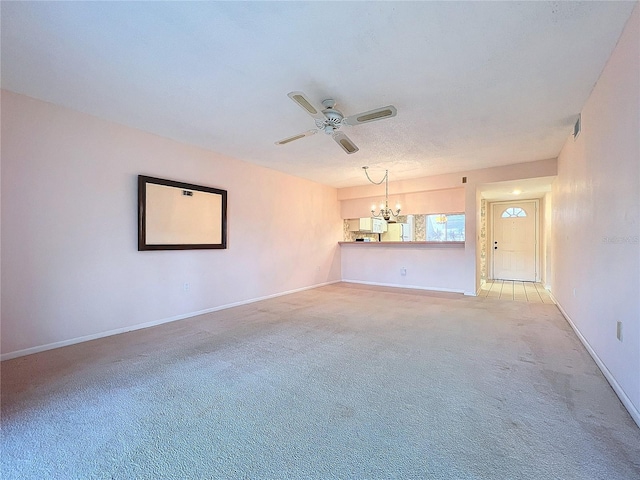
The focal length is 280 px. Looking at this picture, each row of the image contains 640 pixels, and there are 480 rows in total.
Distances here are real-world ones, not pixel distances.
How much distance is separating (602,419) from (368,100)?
9.41 ft

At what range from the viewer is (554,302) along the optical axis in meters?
4.64

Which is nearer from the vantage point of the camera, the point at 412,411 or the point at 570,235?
the point at 412,411

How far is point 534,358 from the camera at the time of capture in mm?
2471

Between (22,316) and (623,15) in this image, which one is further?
(22,316)

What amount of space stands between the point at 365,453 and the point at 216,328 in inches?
98.7

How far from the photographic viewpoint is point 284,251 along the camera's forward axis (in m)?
5.52

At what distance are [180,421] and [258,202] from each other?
3.77m

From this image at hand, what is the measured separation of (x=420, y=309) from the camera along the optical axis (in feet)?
13.9

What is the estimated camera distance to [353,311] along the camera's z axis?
4148 millimetres

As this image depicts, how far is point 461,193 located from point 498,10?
434cm

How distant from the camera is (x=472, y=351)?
263 centimetres

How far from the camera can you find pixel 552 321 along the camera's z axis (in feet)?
11.8

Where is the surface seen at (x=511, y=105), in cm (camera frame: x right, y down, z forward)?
(191, -134, 278)

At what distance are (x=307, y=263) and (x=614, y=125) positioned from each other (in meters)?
4.96

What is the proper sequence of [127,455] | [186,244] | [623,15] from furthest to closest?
[186,244]
[623,15]
[127,455]

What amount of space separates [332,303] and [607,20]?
4156mm

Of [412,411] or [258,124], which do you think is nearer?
[412,411]

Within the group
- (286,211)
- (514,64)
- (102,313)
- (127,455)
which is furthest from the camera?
(286,211)

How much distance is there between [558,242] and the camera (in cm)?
430

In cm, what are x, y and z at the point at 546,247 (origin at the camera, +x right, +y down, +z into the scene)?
(510, 17, 627)

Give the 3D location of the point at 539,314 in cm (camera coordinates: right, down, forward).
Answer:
(311, 105, 394)

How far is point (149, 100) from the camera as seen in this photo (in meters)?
2.72
